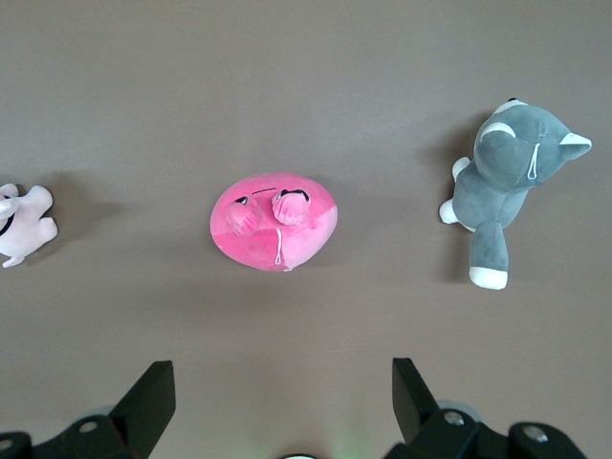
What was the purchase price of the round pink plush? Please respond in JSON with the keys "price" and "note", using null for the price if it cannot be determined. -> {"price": null, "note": "The purchase price cannot be determined from the photo."}
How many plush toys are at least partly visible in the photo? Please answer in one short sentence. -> There are three plush toys at least partly visible.
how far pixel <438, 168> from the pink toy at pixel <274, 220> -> Around 30.8 cm.
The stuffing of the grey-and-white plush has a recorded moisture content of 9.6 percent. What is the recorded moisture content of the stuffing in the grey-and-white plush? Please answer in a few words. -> 9.6 percent
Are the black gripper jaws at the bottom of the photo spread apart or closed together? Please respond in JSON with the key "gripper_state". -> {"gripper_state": "spread apart"}
